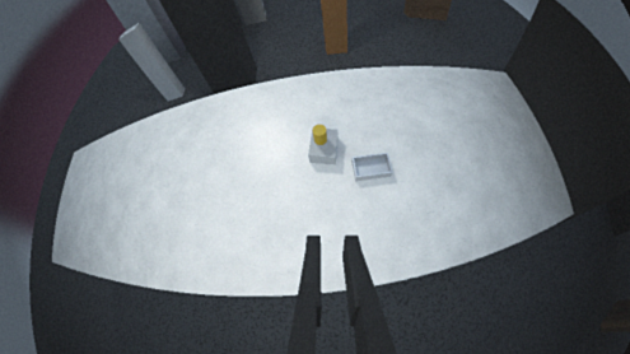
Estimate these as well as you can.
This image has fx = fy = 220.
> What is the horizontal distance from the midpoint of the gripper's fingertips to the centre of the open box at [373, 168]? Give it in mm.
about 199 mm
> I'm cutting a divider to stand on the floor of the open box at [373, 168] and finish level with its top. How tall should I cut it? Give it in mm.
about 17 mm
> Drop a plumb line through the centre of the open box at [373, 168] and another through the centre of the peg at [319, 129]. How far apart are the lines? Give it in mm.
about 114 mm
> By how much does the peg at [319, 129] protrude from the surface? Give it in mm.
about 35 mm
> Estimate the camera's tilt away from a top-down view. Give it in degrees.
about 24 deg
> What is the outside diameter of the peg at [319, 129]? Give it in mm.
about 27 mm
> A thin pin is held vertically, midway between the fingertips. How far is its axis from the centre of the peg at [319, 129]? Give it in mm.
about 238 mm
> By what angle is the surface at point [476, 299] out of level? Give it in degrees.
about 0 deg
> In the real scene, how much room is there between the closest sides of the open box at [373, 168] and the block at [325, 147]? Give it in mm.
about 32 mm
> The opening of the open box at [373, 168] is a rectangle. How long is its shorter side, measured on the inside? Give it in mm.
about 39 mm
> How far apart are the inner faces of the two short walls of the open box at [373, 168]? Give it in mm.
about 69 mm
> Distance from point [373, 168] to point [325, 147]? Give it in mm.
about 107 mm
